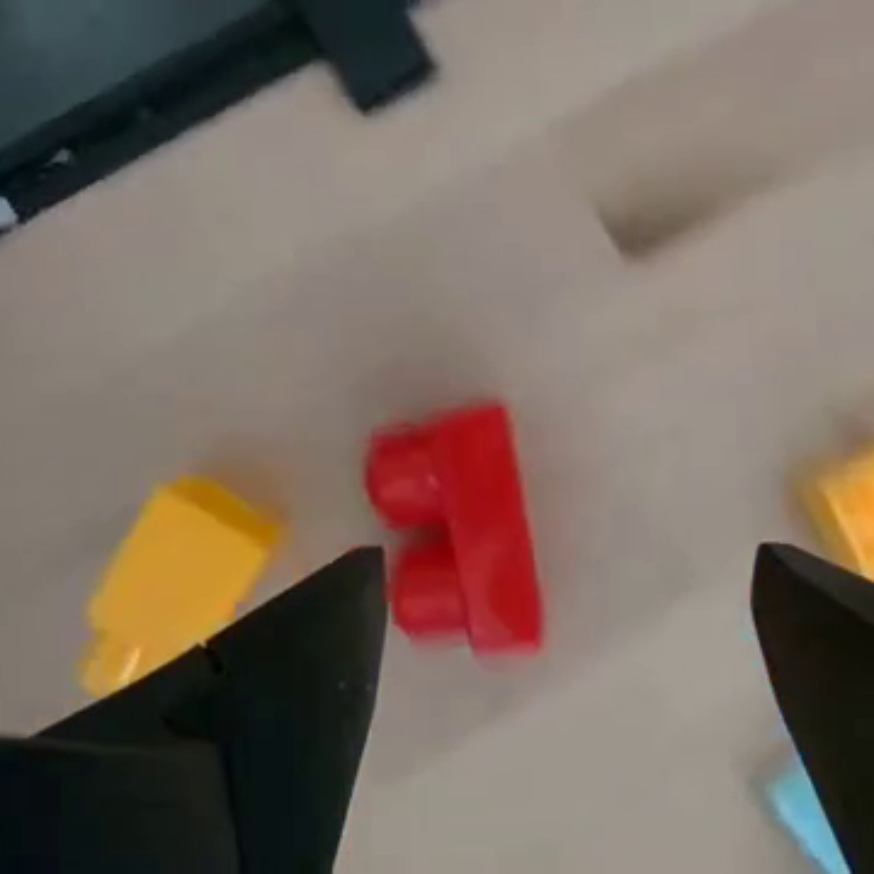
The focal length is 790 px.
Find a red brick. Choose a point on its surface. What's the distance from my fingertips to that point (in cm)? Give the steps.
Where the fingertips would meet: pixel (566, 576), depth ≈ 10.9 cm
Red brick: pixel (450, 525), depth ≈ 19.7 cm
Ahead = object depth - fingertip depth = 19.7 - 10.9 = 8.8 cm
Right of the fingertips ≈ -2.1 cm
Down from the fingertips ≈ 0.2 cm
Distance = √(ahead² + right² + down²) = √(8.8² + (-2.1)² + 0.2²) = 9.0 cm
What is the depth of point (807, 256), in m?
0.23
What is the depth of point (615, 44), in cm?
22.3
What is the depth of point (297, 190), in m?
0.22
